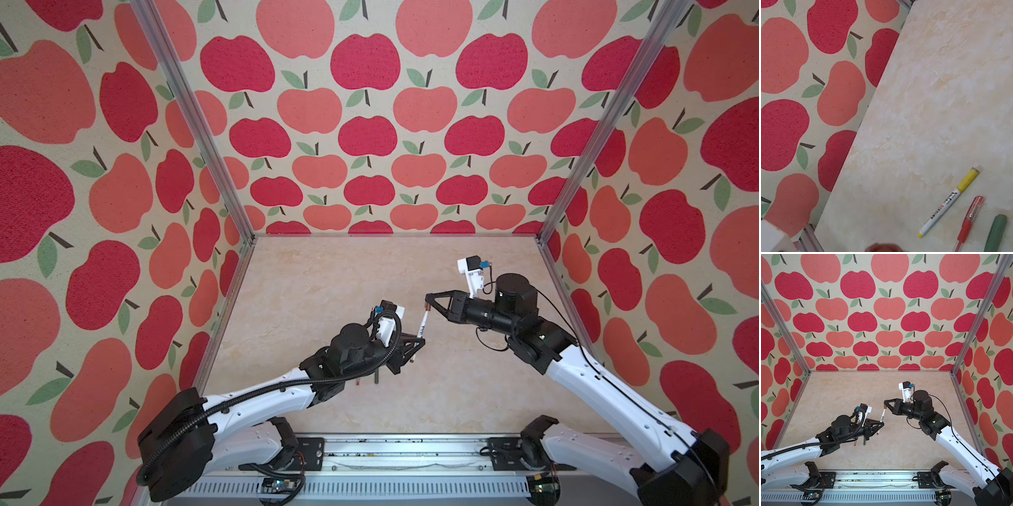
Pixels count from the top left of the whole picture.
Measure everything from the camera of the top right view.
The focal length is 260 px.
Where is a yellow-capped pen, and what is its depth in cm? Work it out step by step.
Pixel: (948, 203)
Edges: (919, 237), (977, 169)
Size in pixels = √((977 - 919)² + (237 - 169)²) = 89 px
Actual size ≈ 14.3 cm
Distance = focal length × actual size / size in pixels = 260 × 14.3 / 89 = 41.8 cm
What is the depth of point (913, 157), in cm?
53.2
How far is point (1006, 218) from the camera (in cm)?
34.1
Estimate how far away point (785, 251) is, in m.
0.148
